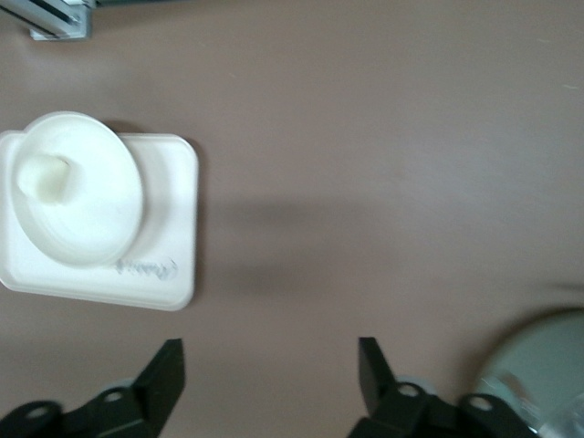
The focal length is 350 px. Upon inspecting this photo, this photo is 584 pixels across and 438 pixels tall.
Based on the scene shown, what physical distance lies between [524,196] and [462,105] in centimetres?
11.7

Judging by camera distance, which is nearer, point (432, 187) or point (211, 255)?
point (432, 187)

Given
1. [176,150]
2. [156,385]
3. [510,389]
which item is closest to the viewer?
[156,385]

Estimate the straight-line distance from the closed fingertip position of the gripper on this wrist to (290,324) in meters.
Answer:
0.273

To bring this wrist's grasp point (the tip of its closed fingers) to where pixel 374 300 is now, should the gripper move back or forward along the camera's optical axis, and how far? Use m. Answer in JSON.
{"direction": "forward", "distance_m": 0.244}

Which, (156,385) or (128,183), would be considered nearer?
(156,385)

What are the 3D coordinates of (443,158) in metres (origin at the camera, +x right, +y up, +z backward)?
(0.163, 0.068, -0.384)

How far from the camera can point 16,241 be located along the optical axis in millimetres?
495

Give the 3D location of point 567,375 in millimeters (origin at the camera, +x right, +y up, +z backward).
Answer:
(249, -142, -320)

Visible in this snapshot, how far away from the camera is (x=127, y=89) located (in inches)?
17.85

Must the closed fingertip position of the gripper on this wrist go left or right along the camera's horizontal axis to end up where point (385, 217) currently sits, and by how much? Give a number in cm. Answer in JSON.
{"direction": "right", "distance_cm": 11.4}

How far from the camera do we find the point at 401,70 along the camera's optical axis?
1.268 ft

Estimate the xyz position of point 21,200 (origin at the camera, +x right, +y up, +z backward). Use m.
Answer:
(-0.378, 0.028, -0.485)

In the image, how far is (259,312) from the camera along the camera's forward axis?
43.6cm

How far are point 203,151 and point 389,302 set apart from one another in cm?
28.8

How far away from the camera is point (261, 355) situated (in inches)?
17.27

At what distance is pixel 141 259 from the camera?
0.457 m

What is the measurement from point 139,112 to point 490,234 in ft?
1.460

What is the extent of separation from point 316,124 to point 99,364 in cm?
43.5

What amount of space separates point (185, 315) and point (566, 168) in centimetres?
46.6

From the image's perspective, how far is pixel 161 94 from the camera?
0.444m

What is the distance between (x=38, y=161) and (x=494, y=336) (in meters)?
0.587

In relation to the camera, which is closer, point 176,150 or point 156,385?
point 156,385

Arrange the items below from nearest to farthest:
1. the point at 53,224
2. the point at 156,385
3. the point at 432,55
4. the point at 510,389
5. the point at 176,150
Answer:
the point at 156,385 < the point at 510,389 < the point at 432,55 < the point at 176,150 < the point at 53,224

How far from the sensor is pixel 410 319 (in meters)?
0.401

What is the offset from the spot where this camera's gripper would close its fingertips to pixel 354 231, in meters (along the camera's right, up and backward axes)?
(0.080, 0.047, -0.243)

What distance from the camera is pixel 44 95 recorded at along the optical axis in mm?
479
